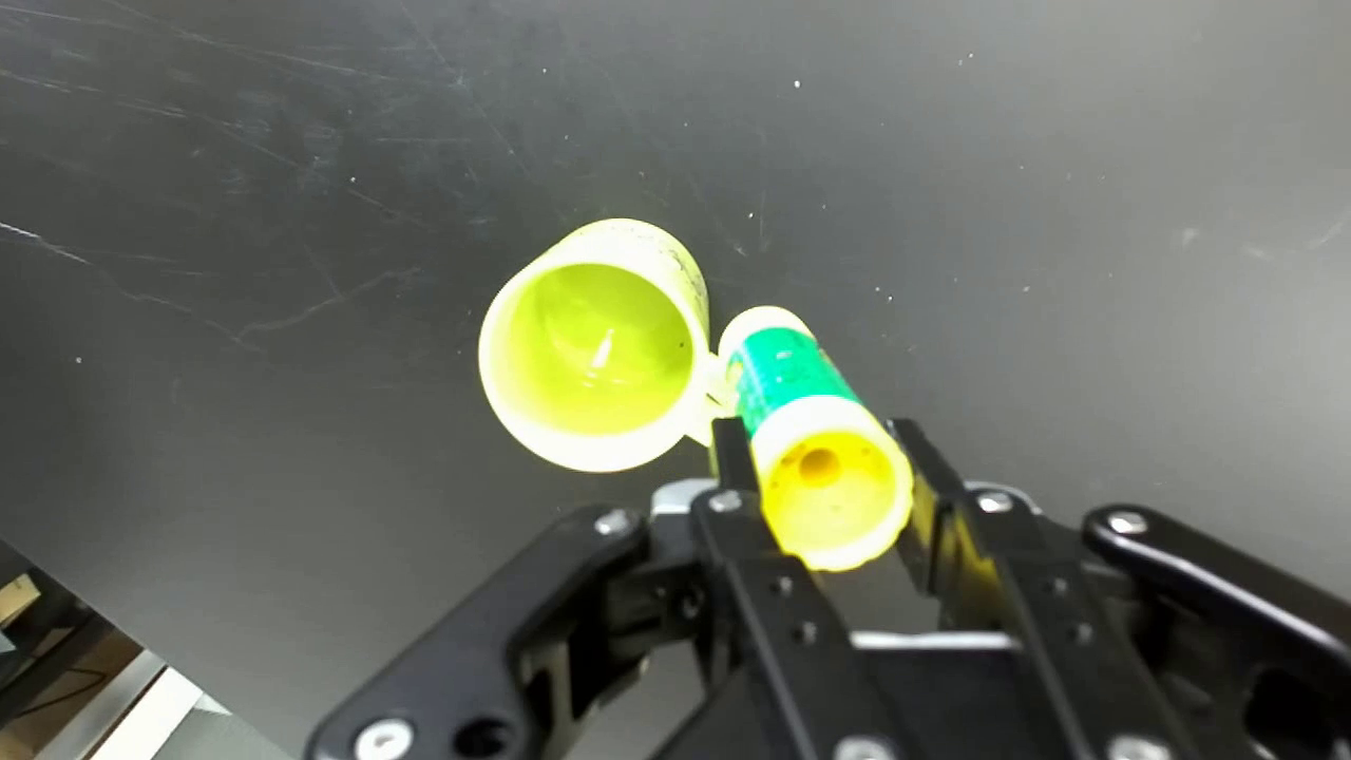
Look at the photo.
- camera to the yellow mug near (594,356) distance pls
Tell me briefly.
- About 377mm from the camera.
